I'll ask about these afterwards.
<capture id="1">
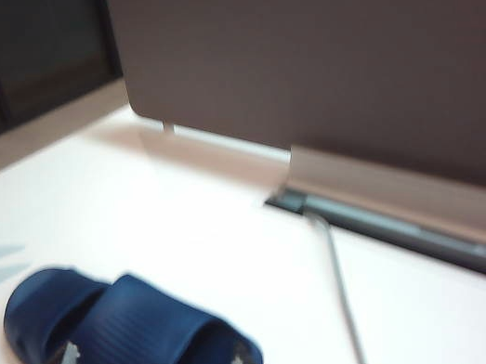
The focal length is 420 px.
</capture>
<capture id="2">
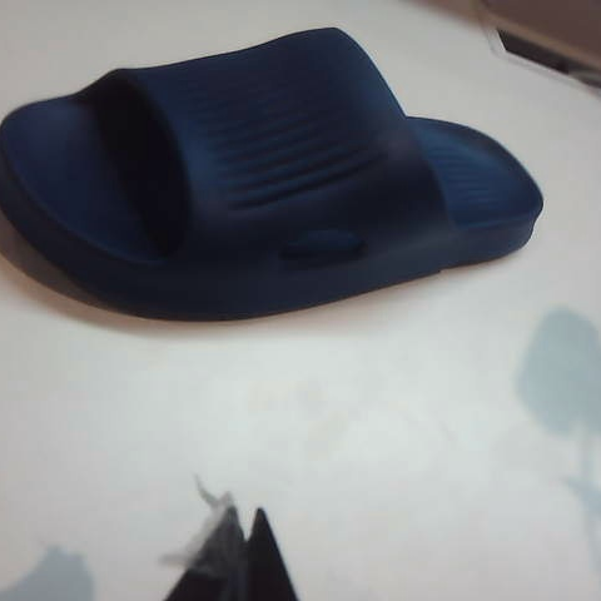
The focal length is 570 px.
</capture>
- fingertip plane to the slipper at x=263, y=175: 13.3 centimeters.
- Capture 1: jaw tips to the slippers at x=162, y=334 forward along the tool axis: 17.0 centimeters.
